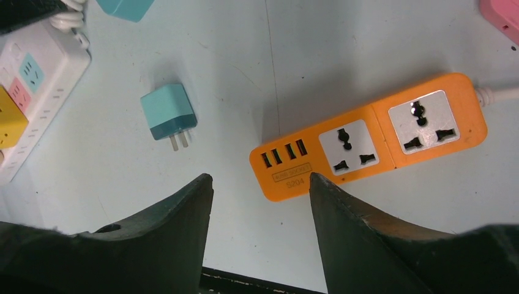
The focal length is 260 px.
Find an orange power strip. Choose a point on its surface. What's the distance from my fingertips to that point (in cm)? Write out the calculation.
Where the fingertips would meet: at (260, 178), depth: about 14.9 cm
Orange power strip: at (424, 124), depth: about 16.8 cm
Ahead = object depth - fingertip depth = 16.8 - 14.9 = 1.9 cm
Right of the fingertips: about 10.5 cm
Down from the fingertips: about -3.3 cm
Total distance = sqrt(ahead^2 + right^2 + down^2) = sqrt(1.9^2 + 10.5^2 + (-3.3)^2) = 11.2 cm
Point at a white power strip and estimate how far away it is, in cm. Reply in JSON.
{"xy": [46, 57], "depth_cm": 28.3}
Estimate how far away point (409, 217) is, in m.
0.21
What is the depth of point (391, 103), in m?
0.17
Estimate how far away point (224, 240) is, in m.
0.29
